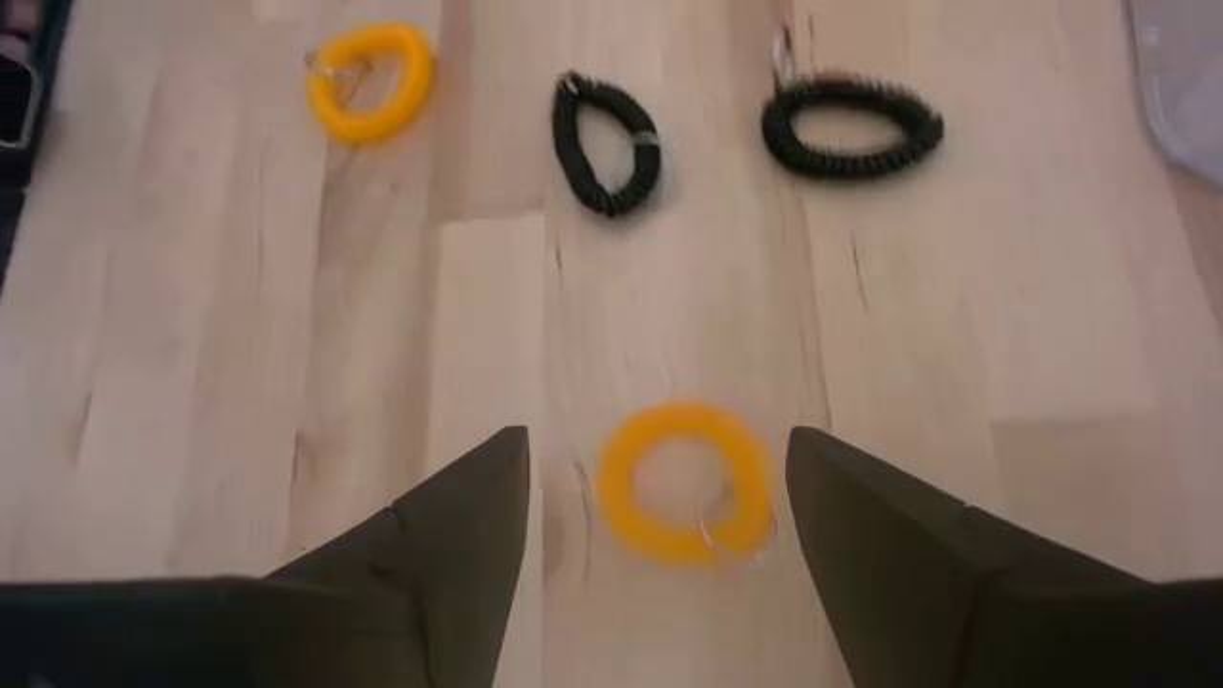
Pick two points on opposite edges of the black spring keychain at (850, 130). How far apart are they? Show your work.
Real size ≈ 5.4 cm
Opposite edges: (777, 93), (916, 164)
Size in pixels = sqrt((916 - 777)^2 + (164 - 93)^2) = 156 px
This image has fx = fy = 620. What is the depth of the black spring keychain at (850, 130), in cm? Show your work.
Depth = focal length * real size / size in pixels = 620 * 5.4 / 156 = 21.5 cm
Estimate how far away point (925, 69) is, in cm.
22.0
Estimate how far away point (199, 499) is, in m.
0.221
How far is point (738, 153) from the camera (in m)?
0.224
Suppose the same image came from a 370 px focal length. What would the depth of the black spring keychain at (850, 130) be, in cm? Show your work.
Depth = focal length * real size / size in pixels = 370 * 5.4 / 156 = 12.8 cm
